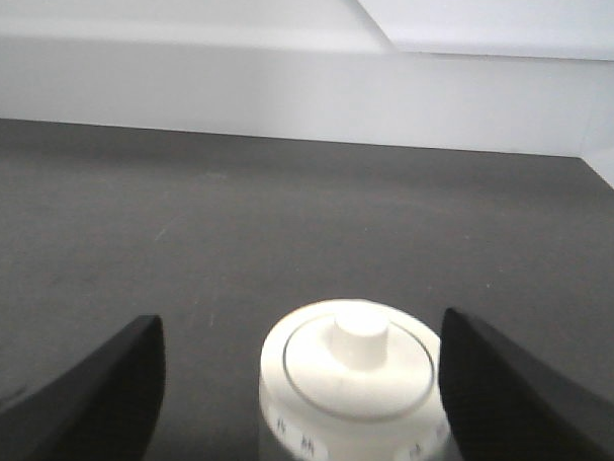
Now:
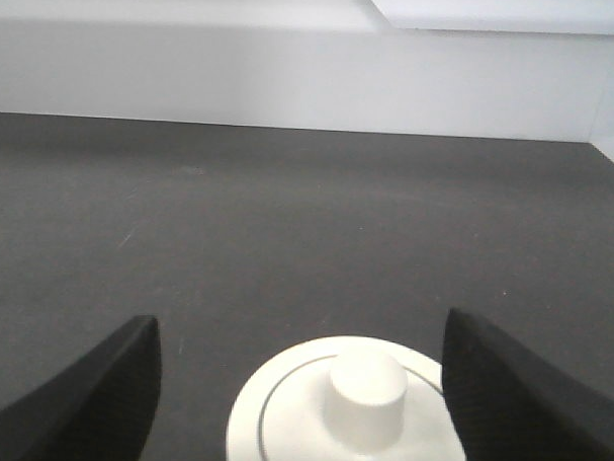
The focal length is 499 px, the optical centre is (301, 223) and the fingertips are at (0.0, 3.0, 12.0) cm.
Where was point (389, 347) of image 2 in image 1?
[381, 310]
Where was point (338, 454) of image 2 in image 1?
[340, 371]
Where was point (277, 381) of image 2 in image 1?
[297, 327]
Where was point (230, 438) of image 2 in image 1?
[262, 362]
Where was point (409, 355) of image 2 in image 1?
[396, 314]
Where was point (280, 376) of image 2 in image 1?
[299, 324]
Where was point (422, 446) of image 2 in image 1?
[400, 370]
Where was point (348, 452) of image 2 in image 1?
[347, 370]
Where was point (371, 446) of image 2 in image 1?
[363, 367]
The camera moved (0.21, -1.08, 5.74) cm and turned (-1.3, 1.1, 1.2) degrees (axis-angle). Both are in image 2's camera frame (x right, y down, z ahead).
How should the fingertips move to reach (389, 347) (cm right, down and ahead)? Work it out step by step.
Match in image 1: (381, 310)
Lens distortion: small
Corrected for the turn = (381, 310) rotated by (1.3, -1.1, -1.2) degrees = (373, 297)
Shift in y = 297 - 347 = -50 px
Pixels from centre = 297 - 223 = 74 px
Depth = (focal length · move down - pixels from centre · move ahead) / shift = (499 · (-1.08) - 74 · 5.74) / (-50) = (-538.92 - 424.76) / (-50) = -963.68 / (-50) = 19.3 cm
Right of the camera = (x - centre x) · depth / focal length = (389 - 301) · 19.3 / 499 = 3.4 cm
Down from the camera = (y - centre y) · depth / focal length = (347 - 223) · 19.3 / 499 = 4.8 cm
Offset = (right, down, depth) - fingertips = (3.4, 4.8, 19.3) - (0.0, 3.0, 12.0) = (3.4, 1.8, 7.3) cm
Between the fingers? no
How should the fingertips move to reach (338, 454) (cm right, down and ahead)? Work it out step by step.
Match in image 1: (340, 371)
Lens distortion: small
Corrected for the turn = (340, 371) rotated by (1.3, -1.1, -1.2) degrees = (333, 358)
Shift in y = 358 - 454 = -96 px
Pixels from centre = 358 - 223 = 135 px
Depth = (focal length · move down - pixels from centre · move ahead) / shift = (499 · (-1.08) - 135 · 5.74) / (-96) = (-538.92 - 774.9) / (-96) = -1313.82 / (-96) = 13.7 cm
Right of the camera = (x - centre x) · depth / focal length = (338 - 301) · 13.7 / 499 = 1.0 cm
Down from the camera = (y - centre y) · depth / focal length = (454 - 223) · 13.7 / 499 = 6.3 cm
Offset = (right, down, depth) - fingertips = (1.0, 6.3, 13.7) - (0.0, 3.0, 12.0) = (1.0, 3.3, 1.7) cm
Between the fingers? no
